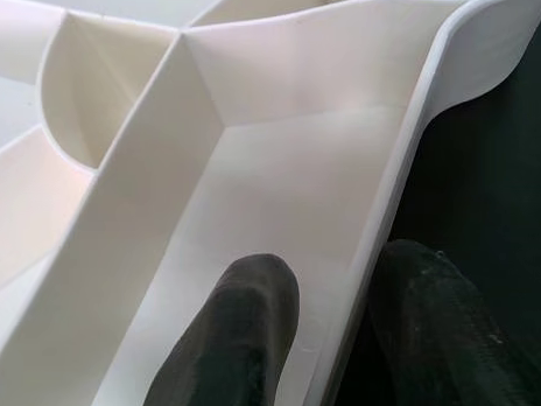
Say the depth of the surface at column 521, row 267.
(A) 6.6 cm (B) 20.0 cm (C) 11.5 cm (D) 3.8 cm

(C) 11.5 cm

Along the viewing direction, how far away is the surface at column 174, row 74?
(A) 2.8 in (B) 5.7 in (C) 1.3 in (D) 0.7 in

(B) 5.7 in

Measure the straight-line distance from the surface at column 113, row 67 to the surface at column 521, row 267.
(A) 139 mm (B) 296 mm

(A) 139 mm

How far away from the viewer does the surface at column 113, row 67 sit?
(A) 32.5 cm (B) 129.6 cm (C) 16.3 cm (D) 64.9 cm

(C) 16.3 cm

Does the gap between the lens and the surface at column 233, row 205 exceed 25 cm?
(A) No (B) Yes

(A) No

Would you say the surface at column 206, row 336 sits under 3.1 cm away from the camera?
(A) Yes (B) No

(B) No

